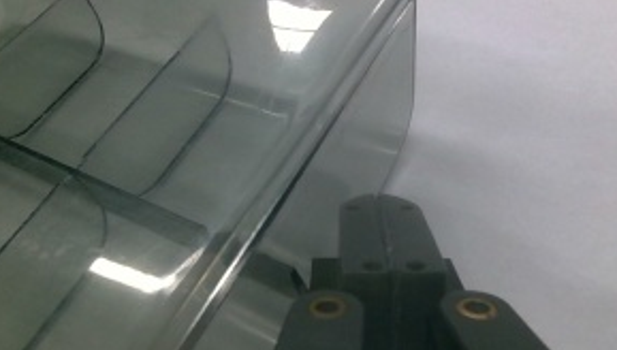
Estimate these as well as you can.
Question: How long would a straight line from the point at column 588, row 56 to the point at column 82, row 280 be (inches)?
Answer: Close to 6.2 inches.

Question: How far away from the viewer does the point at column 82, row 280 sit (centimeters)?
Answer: The depth is 11.9 centimeters.

